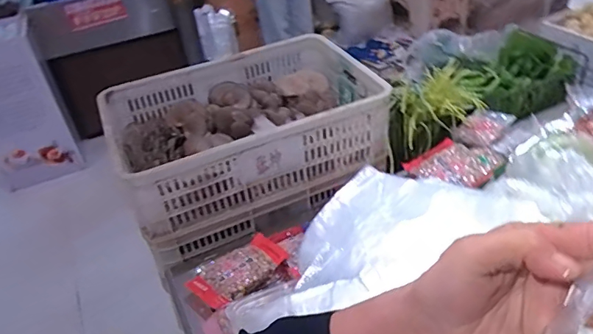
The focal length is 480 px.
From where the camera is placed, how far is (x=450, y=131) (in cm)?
114.7

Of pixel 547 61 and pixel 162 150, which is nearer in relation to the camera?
pixel 162 150

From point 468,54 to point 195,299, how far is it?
1.05 metres

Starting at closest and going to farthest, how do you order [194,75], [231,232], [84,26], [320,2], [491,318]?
[491,318] < [231,232] < [194,75] < [84,26] < [320,2]

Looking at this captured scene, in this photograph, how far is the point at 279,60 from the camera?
1.25 meters

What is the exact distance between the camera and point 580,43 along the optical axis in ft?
4.60

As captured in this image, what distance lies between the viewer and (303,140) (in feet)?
3.27

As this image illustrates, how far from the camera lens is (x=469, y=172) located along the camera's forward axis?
98.5cm

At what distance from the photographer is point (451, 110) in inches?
43.32

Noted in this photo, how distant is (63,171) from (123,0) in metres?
0.88

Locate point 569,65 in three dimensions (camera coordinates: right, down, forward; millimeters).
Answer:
(758, -281, 1330)

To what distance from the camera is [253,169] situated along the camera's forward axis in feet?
3.21

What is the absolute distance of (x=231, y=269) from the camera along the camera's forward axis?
0.90 metres

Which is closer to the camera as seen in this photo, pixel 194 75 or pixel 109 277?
pixel 194 75

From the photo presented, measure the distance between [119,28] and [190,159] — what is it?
1759 millimetres

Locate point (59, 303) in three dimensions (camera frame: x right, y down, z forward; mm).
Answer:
(-1001, 576, 2022)

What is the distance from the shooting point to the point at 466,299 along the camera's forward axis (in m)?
0.27

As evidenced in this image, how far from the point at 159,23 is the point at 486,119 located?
184.6 cm

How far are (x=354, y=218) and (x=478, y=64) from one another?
945 mm

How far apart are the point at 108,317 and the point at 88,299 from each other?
113 millimetres

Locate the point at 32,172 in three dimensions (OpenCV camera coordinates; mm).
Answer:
(-1303, 27, 2369)

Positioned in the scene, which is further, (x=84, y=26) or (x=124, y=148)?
(x=84, y=26)

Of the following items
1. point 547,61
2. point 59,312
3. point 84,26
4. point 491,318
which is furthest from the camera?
point 84,26
